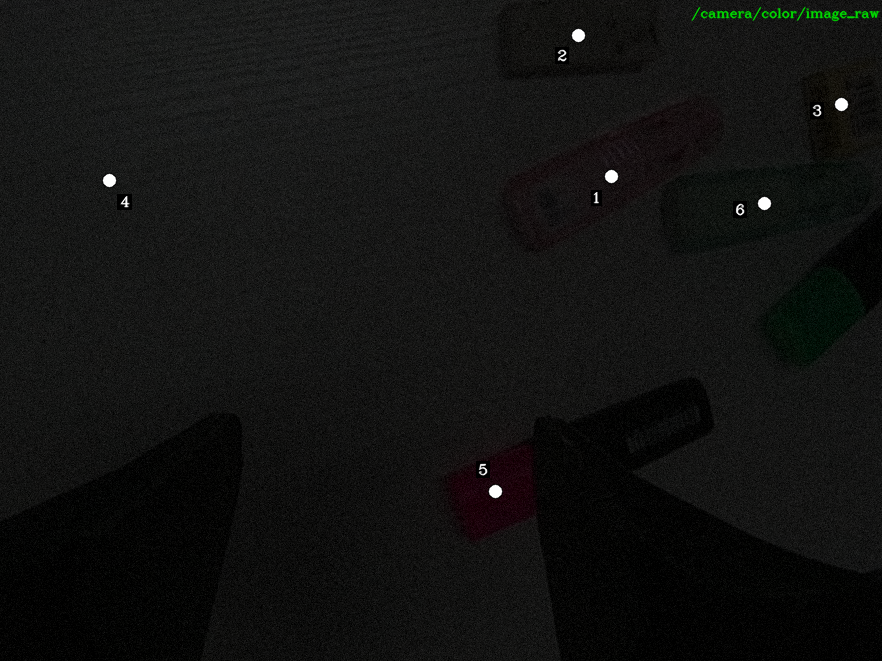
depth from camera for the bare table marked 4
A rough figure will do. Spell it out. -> twenty-three centimetres
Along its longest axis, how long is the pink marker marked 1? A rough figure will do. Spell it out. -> nine centimetres
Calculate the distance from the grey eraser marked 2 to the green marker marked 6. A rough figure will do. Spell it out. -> nine centimetres
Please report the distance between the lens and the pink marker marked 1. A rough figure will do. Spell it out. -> twenty-five centimetres
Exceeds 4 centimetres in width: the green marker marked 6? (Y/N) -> N
